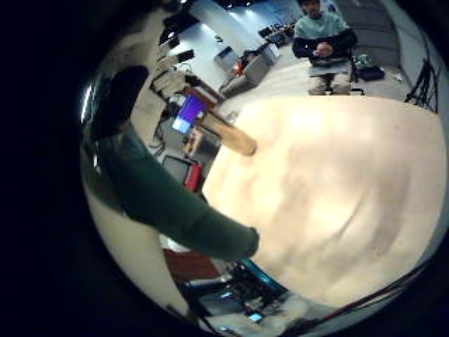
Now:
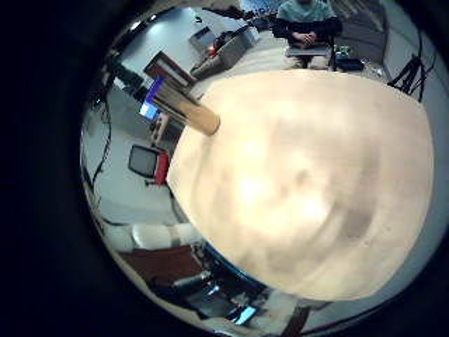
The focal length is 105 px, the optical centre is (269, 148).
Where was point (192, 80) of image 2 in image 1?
[222, 99]
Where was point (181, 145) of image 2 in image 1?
[220, 163]
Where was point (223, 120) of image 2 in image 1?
[259, 143]
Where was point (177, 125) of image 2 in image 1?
[211, 141]
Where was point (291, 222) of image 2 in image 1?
[318, 234]
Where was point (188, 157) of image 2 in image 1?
[227, 174]
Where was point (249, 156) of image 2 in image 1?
[284, 178]
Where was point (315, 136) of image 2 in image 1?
[341, 162]
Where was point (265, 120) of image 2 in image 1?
[298, 146]
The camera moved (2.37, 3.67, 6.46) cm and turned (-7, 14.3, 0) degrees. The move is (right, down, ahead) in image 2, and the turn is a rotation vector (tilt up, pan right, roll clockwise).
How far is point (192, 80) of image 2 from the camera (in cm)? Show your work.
Same point in image 1: (222, 99)
Lens distortion: too large to triangulate
Estimated depth ≈ 267.1 cm
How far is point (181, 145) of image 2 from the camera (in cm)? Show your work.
Same point in image 1: (220, 163)
Lens distortion: too large to triangulate
Estimated depth ≈ 51.4 cm
